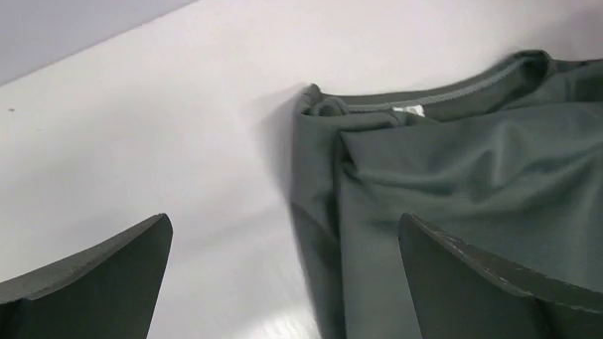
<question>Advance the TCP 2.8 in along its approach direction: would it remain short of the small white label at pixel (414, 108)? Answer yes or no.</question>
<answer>Yes</answer>
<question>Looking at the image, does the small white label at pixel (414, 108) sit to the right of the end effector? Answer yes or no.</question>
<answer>Yes</answer>
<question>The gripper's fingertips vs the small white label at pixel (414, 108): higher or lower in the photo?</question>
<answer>Lower</answer>
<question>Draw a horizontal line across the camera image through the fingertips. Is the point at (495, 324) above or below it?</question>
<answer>Below</answer>
